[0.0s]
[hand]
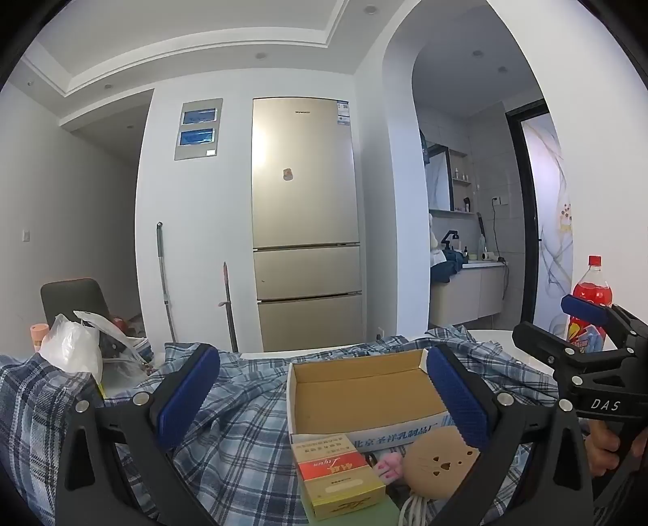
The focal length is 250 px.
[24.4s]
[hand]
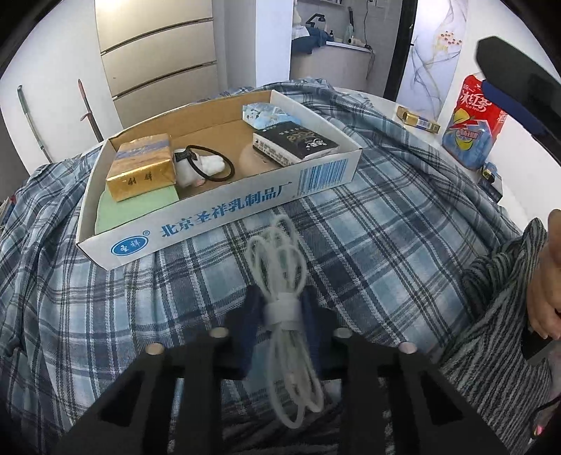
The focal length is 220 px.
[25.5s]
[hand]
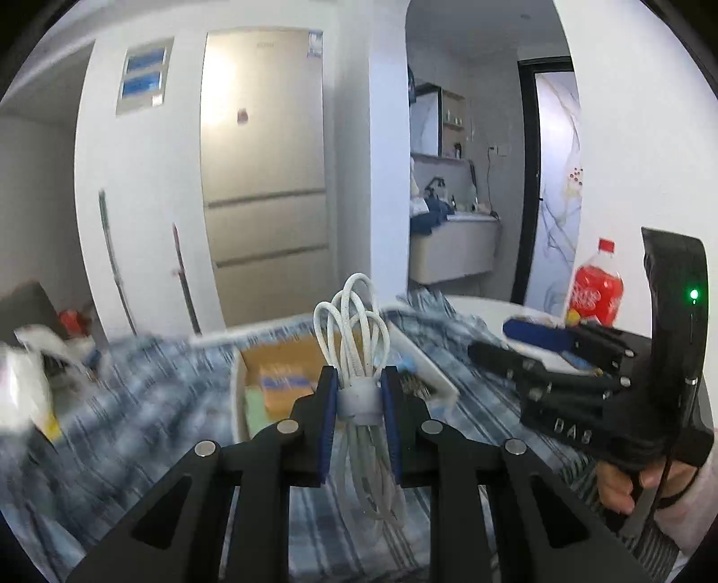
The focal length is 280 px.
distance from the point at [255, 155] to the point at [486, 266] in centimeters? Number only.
167.9
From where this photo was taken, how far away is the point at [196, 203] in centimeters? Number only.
130.4
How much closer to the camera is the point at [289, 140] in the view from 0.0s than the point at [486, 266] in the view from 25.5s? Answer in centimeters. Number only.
75.4
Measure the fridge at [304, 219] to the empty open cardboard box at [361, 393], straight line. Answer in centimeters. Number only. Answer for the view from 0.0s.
95.0
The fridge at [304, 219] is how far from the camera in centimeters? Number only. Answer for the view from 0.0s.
118.0
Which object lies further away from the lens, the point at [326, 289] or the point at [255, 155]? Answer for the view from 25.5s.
point at [326, 289]
